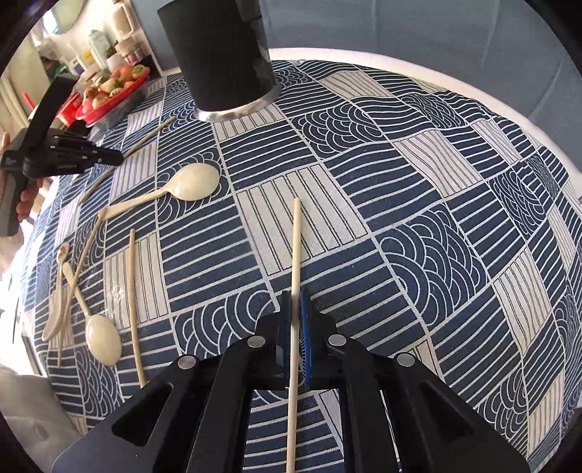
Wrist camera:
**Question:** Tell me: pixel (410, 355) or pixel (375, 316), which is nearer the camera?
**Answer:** Pixel (410, 355)

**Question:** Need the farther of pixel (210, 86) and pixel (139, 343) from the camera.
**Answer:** Pixel (210, 86)

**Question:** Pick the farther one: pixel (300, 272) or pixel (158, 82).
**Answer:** Pixel (158, 82)

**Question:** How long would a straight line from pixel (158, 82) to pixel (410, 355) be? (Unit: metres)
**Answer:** 0.594 m

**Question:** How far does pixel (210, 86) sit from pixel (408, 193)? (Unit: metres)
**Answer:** 0.218 m

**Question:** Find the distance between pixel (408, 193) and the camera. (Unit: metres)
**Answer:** 0.151 m

